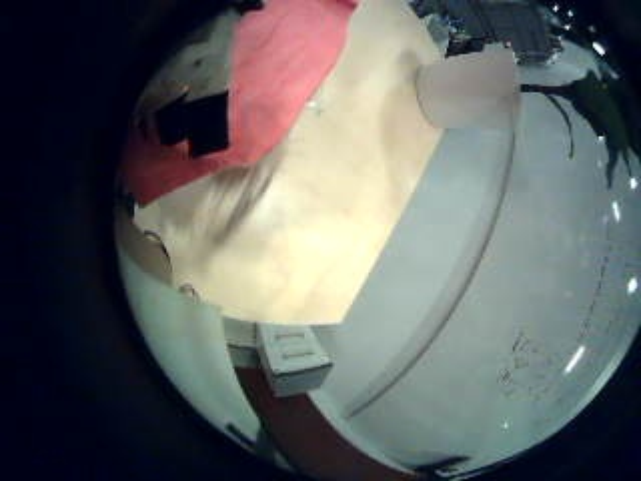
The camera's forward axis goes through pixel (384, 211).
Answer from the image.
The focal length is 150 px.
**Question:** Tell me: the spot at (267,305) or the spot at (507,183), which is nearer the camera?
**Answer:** The spot at (267,305).

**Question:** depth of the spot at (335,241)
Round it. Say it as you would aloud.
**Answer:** Twenty-five centimetres.

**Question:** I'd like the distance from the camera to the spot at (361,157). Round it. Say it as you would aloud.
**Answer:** Twenty-four centimetres.

